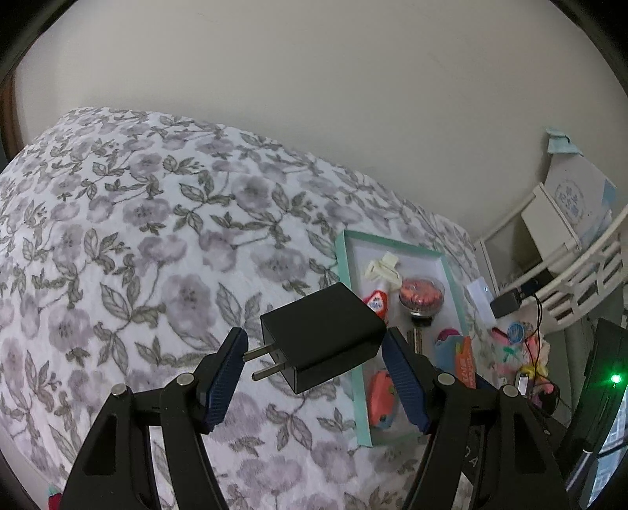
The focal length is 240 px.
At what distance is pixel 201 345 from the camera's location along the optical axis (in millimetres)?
234

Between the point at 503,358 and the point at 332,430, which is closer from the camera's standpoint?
the point at 332,430

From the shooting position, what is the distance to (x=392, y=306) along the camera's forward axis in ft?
1.162

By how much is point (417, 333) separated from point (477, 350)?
0.670ft

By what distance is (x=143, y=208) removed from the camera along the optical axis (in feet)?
0.930

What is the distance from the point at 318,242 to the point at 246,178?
0.164m

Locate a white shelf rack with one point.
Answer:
(569,251)

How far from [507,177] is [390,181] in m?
0.345

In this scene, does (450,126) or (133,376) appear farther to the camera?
(450,126)

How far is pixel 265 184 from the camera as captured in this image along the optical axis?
0.380m

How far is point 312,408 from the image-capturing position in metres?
0.241

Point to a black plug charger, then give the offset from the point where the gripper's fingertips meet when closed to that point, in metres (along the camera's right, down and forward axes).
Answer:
[320,343], offset (0.004, -0.001, -0.025)

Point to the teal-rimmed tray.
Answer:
(358, 387)

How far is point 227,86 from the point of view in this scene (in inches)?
15.24

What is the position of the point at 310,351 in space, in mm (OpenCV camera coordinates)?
(-1, 36, 103)

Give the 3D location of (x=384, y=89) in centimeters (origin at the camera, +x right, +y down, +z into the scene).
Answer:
(14.5, -36.4, 37.2)

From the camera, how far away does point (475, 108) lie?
13.73 inches

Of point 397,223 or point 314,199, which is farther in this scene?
point 397,223

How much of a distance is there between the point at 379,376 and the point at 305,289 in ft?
0.483

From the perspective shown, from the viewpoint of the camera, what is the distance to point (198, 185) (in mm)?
340
